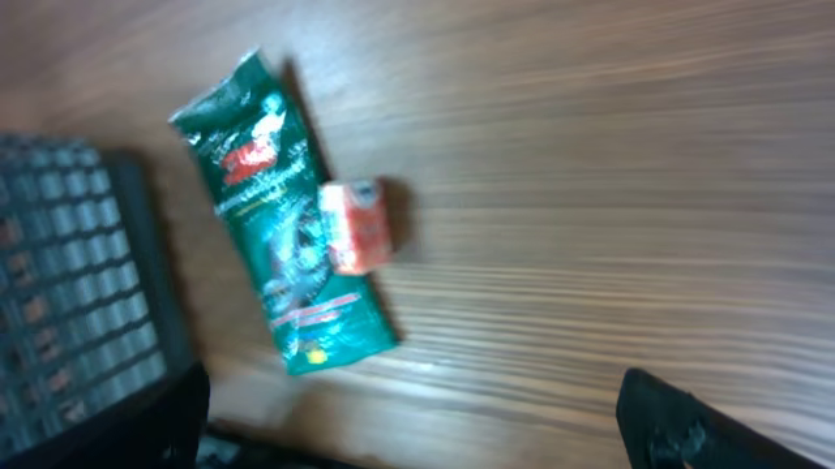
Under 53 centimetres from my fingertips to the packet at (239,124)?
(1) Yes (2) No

1

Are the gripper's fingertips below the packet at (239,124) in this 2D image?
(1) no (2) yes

2

